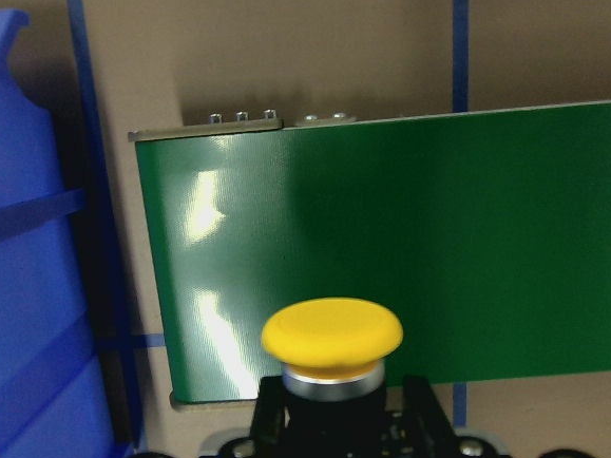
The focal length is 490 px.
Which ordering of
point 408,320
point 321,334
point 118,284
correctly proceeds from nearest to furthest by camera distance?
point 321,334
point 408,320
point 118,284

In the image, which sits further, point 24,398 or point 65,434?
point 65,434

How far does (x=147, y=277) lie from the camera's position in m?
0.341

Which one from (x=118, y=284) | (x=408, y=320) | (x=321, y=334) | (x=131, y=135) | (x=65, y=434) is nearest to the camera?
(x=321, y=334)

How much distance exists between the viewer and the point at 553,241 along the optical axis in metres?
0.262

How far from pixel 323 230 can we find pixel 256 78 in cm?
11.6

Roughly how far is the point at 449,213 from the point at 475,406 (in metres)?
0.179

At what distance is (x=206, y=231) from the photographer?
263 mm

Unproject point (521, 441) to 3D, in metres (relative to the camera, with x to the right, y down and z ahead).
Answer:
(0.163, 0.161, 0.366)

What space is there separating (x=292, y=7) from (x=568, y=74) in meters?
0.179

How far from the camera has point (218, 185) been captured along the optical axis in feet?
0.843

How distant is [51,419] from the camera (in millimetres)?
282

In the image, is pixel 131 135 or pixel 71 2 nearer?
pixel 131 135

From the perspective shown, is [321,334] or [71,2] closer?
[321,334]

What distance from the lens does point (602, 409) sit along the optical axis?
0.360 metres

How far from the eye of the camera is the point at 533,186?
256 mm

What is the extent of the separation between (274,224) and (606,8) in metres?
0.246

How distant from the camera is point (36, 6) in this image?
0.304 meters

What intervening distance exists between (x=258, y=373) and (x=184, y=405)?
4.7cm

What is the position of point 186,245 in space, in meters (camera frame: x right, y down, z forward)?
(-0.064, 0.009, 0.264)

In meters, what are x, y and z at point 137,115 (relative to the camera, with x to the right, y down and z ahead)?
(-0.108, -0.073, 0.317)

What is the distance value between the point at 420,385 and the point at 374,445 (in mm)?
40

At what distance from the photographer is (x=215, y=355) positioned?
0.277 metres
